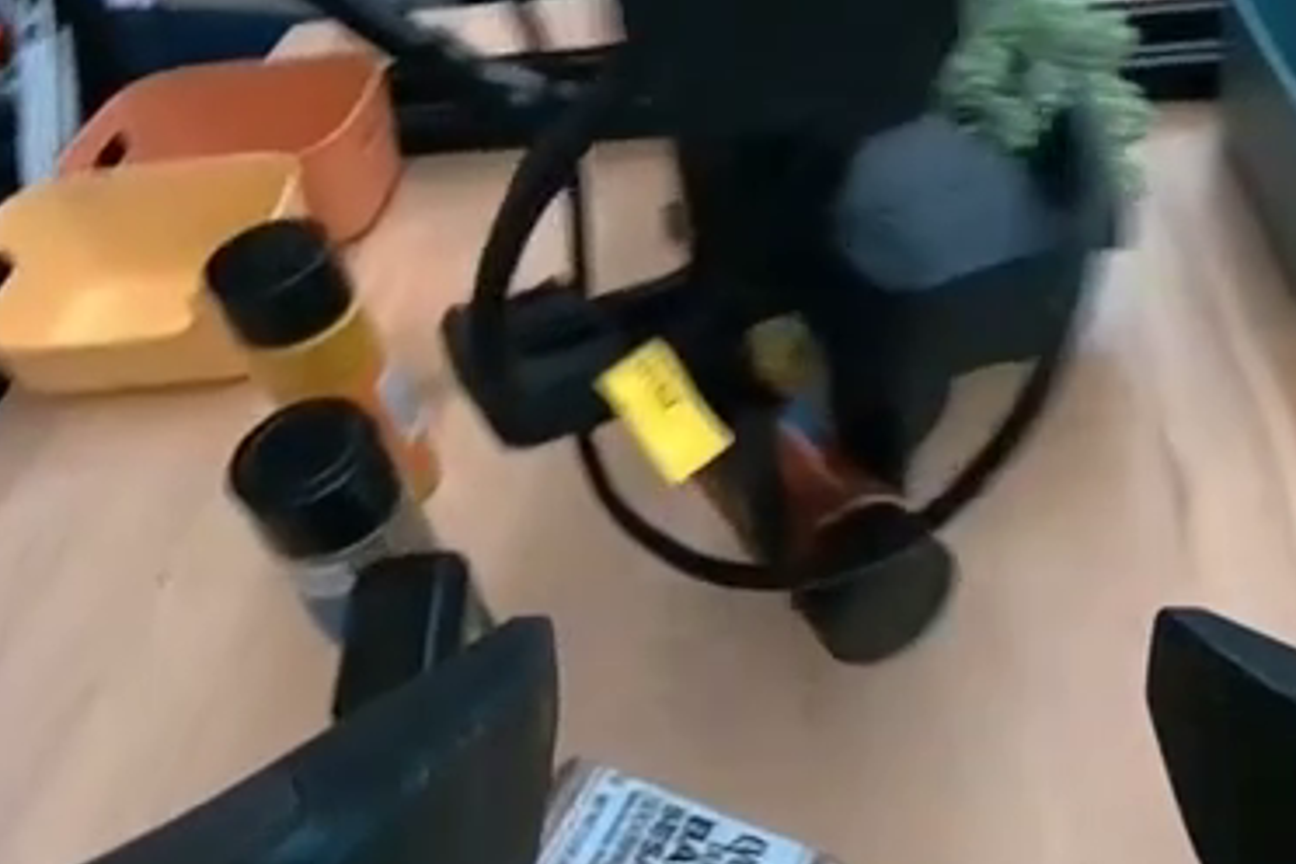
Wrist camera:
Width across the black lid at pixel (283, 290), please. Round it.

around 4cm

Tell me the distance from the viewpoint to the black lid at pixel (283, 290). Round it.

around 35cm

